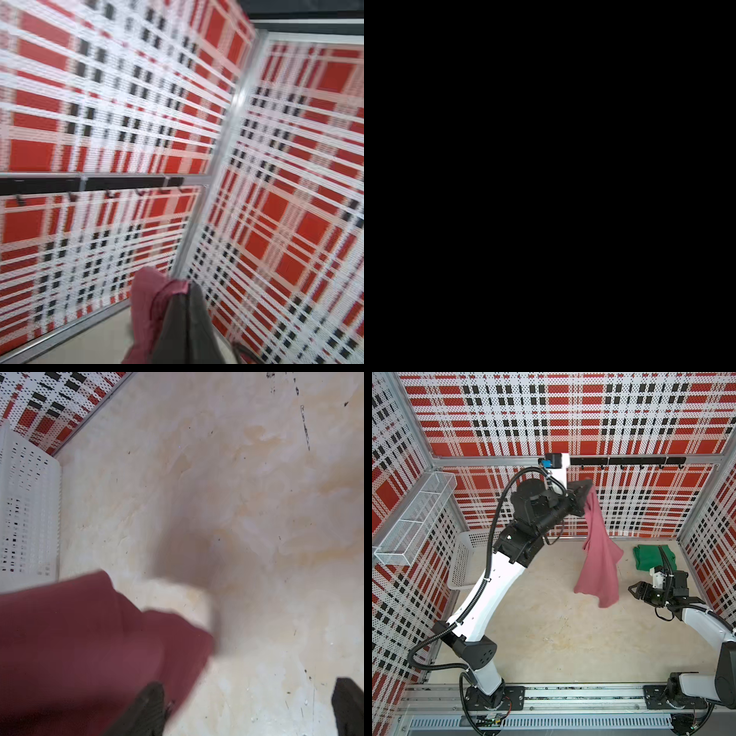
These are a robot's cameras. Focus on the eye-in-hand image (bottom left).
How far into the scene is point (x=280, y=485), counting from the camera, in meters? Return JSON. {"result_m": 0.21}
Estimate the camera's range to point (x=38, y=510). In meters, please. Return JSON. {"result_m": 0.61}
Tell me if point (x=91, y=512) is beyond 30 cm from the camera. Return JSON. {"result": true}
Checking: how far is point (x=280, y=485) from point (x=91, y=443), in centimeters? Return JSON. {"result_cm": 47}
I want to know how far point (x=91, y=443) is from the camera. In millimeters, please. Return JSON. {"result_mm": 572}
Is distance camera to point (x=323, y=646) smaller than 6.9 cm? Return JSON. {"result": false}
